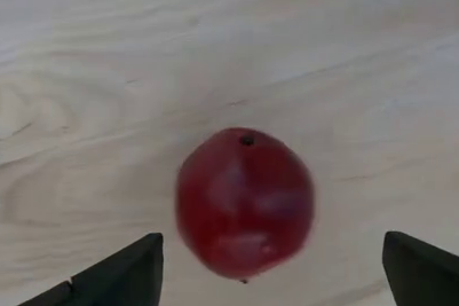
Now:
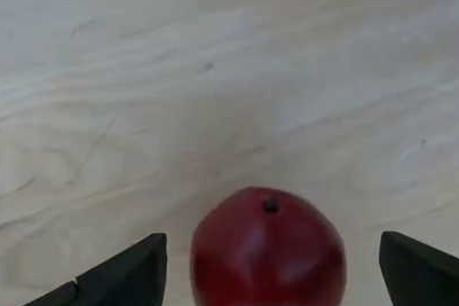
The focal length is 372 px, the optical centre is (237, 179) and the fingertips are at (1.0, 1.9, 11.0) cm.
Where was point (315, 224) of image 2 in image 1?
[287, 158]
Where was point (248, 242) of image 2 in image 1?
[226, 172]
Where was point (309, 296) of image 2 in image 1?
[280, 223]
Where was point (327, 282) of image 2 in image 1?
[298, 212]
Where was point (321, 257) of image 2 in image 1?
[292, 189]
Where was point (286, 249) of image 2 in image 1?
[260, 179]
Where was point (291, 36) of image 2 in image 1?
out of view
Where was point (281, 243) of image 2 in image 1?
[255, 173]
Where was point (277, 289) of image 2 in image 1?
[251, 216]
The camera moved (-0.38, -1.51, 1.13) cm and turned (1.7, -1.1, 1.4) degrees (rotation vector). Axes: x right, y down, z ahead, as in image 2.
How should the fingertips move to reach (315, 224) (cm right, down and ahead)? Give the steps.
Same point in image 1: (287, 158)
Lens distortion: small
Corrected for the turn = (287, 158) rotated by (-1.7, 1.1, -1.4) degrees = (294, 168)
Disparity in y = 168 - 224 = -56 px
Pixels from centre = 168 - 179 = -11 px
Depth = (focal length * move down - pixels from centre * move ahead) / disparity = (372 * (-1.51) - (-11) * 1.13) / (-56) = (-561.72 - (-12.43)) / (-56) = -549.29 / (-56) = 9.8 cm
Right of the camera = (x - centre x) * depth / focal length = (315 - 237) * 9.8 / 372 = 2.1 cm
Down from the camera = (y - centre y) * depth / focal length = (224 - 179) * 9.8 / 372 = 1.2 cm
Offset = (right, down, depth) - fingertips = (2.1, 1.2, 9.8) - (1.0, 1.9, 11.0) = (1.1, -0.7, -1.2) cm
Between the fingers? maybe
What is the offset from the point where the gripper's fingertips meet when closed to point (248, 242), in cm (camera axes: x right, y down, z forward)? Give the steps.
Same point in image 1: (226, 172)
Lens distortion: small
Corrected for the turn = (226, 172) rotated by (-1.7, 1.1, -1.4) degrees = (233, 183)
Disparity in y = 183 - 242 = -59 px
Pixels from centre = 183 - 179 = 4 px
Depth = (focal length * move down - pixels from centre * move ahead) / disparity = (372 * (-1.51) - 4 * 1.13) / (-59) = (-561.72 - 4.52) / (-59) = -566.24 / (-59) = 9.6 cm
Right of the camera = (x - centre x) * depth / focal length = (248 - 237) * 9.6 / 372 = 0.3 cm
Down from the camera = (y - centre y) * depth / focal length = (242 - 179) * 9.6 / 372 = 1.6 cm
Offset = (right, down, depth) - fingertips = (0.3, 1.6, 9.6) - (1.0, 1.9, 11.0) = (-0.7, -0.3, -1.4) cm
Between the fingers? yes
